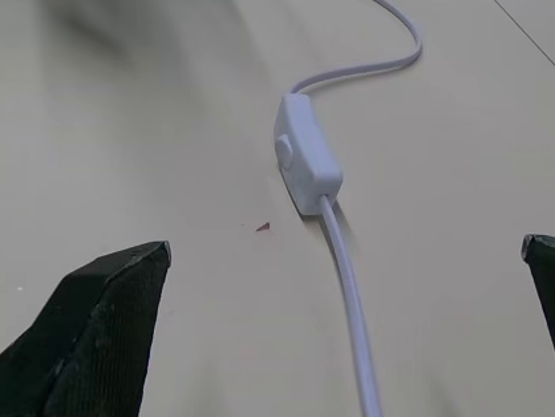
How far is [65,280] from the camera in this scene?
75 mm

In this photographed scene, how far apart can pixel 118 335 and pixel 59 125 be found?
191 mm

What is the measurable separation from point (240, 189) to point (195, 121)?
0.05 m

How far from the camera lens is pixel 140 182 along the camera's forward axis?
0.23m

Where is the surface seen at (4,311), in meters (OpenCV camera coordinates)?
(-0.095, 0.036, 0.186)

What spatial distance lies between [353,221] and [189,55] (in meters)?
0.13

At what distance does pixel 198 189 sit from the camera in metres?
0.23

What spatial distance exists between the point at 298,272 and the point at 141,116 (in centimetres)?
10.9

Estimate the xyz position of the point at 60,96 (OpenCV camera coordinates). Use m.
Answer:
(-0.103, -0.053, 0.253)

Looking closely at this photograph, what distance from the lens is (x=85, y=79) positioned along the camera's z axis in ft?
0.86

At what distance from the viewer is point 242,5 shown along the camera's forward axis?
1.070ft

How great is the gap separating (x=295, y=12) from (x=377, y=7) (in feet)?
0.20

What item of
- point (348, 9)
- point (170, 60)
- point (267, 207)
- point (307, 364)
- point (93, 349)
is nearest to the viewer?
point (93, 349)

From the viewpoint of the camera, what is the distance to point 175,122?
0.835 feet

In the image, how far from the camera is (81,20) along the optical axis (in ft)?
0.96

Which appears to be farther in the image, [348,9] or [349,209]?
[348,9]

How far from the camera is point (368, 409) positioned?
182 millimetres

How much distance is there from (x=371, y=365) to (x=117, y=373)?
13.4cm

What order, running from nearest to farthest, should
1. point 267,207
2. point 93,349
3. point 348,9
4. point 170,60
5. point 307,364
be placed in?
point 93,349 < point 307,364 < point 267,207 < point 170,60 < point 348,9

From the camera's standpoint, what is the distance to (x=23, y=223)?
0.21m

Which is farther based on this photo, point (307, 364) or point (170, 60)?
point (170, 60)

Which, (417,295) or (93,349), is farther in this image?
(417,295)

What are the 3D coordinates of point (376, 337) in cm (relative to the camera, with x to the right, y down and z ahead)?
(3.8, 5.0, 20.2)
